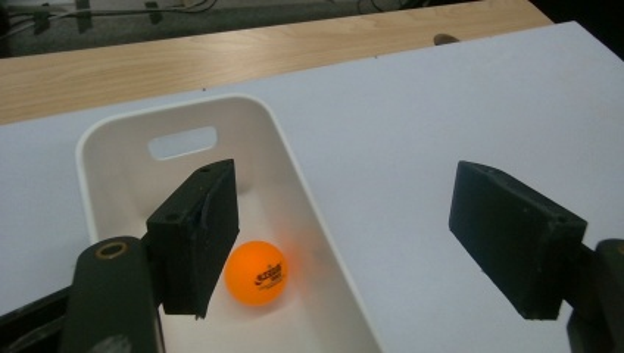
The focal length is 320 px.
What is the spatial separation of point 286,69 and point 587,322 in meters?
0.353

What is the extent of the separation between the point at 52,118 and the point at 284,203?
220mm

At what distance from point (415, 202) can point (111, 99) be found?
30.4 centimetres

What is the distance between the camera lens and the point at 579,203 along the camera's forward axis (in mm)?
321

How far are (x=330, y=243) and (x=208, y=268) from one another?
80 mm

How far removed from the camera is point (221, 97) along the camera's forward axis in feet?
0.596

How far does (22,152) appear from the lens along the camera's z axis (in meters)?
0.247

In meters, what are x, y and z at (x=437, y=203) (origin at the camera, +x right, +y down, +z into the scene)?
(0.114, 0.024, 0.290)

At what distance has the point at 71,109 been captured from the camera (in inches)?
11.54

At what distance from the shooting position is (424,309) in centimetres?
24.1

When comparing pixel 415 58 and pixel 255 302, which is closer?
pixel 255 302

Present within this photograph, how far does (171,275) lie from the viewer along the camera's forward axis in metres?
0.071

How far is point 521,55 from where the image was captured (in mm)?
435

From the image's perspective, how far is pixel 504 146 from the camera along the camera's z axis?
0.343m

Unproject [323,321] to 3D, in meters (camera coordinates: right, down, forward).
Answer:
(0.007, 0.089, 0.196)

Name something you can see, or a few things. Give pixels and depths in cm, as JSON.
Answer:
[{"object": "orange ping-pong ball", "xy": [255, 271], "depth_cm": 20.1}, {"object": "white oblong tray", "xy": [111, 128], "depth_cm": 16.3}]

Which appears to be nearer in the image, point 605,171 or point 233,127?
point 233,127

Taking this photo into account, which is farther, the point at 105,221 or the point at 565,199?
the point at 565,199
